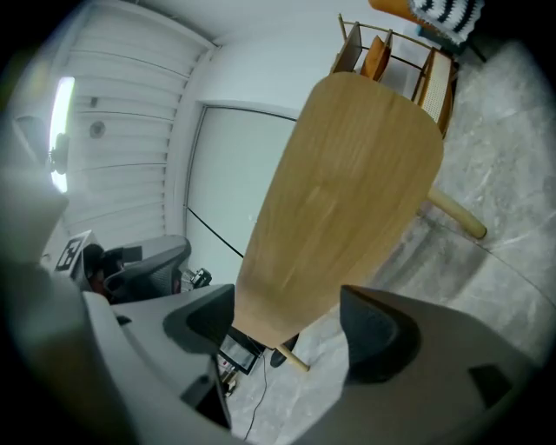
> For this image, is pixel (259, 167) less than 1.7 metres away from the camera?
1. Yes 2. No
1
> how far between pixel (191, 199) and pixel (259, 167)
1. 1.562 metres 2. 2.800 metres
1
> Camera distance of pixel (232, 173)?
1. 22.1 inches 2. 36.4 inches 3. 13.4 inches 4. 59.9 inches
4
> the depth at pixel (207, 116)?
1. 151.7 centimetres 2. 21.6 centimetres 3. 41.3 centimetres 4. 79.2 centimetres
1
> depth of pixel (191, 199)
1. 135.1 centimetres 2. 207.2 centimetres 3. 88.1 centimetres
2
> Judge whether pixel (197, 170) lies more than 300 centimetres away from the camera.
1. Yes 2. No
2
